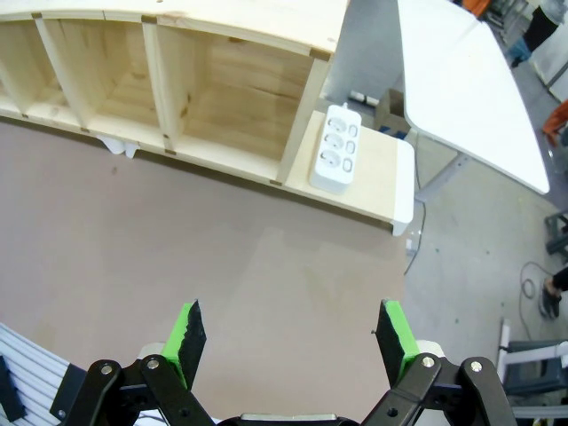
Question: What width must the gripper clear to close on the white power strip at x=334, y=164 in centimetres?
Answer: The real width of the white power strip at x=334, y=164 is roughly 7.0 centimeters.

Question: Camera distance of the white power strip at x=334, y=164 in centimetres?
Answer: The distance between the camera and the white power strip at x=334, y=164 comes out to 53.5 centimeters.

